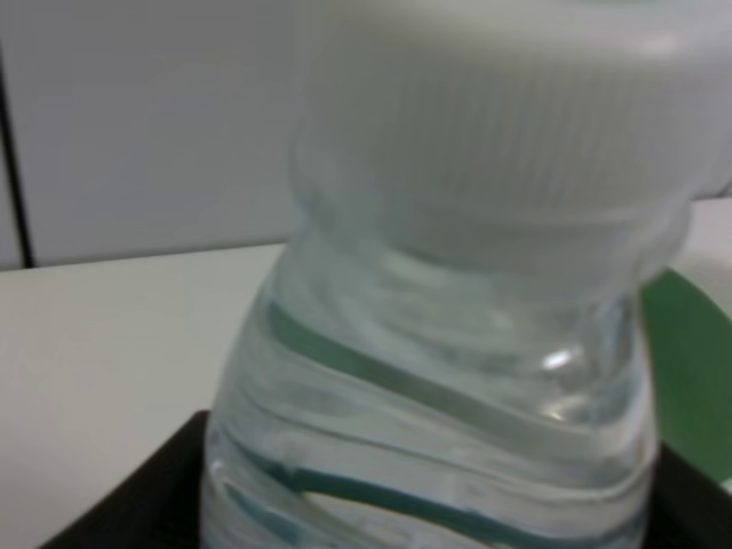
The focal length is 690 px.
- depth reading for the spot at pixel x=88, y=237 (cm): 31.1
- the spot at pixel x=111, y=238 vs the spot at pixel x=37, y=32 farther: spot at pixel x=111, y=238
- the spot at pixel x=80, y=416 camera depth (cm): 24.9
